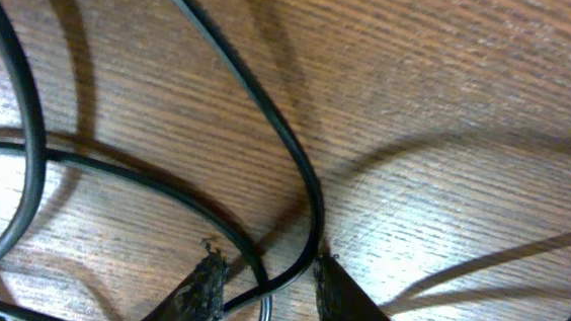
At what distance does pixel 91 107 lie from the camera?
0.252 ft

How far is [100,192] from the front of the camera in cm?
8.6

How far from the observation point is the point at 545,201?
0.088 m

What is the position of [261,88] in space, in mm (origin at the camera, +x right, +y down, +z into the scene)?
(-6, -17, 76)

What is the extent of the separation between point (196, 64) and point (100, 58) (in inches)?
0.86

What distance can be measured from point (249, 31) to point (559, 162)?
0.270 ft

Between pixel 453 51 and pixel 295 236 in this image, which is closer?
pixel 453 51

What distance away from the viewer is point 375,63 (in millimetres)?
73

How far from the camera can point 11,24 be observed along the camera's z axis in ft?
0.225

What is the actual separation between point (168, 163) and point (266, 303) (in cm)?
5.2

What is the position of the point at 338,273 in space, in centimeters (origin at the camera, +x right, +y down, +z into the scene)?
(1.3, 2.8, 8.2)

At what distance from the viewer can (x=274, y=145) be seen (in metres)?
0.081

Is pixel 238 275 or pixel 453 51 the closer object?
pixel 453 51

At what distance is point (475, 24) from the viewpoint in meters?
0.070

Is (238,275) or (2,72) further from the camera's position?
(238,275)

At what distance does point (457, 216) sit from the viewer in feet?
0.294

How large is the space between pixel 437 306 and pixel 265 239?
2.29 inches

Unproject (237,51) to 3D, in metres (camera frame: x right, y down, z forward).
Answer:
(-0.011, -0.024, 0.072)

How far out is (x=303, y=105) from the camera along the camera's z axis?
0.077 metres

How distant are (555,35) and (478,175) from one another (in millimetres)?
35

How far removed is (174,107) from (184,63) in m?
0.011
